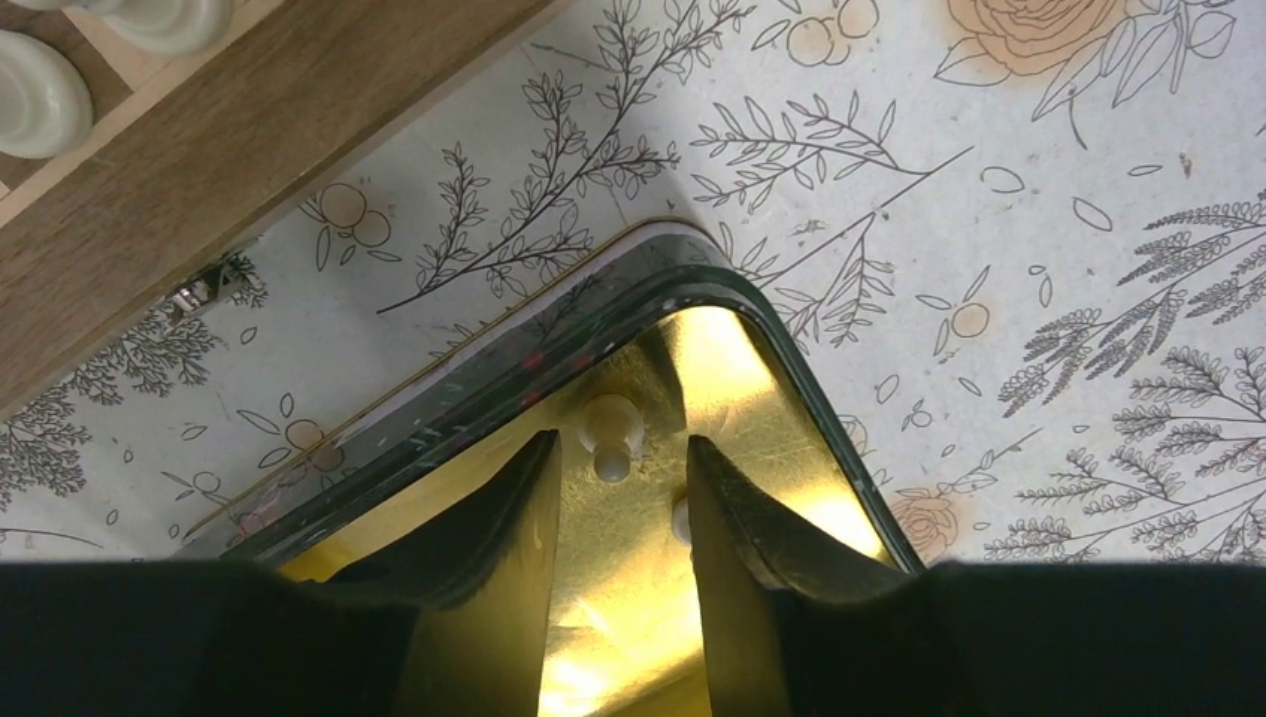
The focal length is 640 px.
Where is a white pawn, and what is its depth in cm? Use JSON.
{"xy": [45, 100], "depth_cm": 10.4}
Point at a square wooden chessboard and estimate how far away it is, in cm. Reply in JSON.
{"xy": [133, 78], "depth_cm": 10.7}
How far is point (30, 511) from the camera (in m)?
0.169
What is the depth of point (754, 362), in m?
0.155
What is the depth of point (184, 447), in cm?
16.3
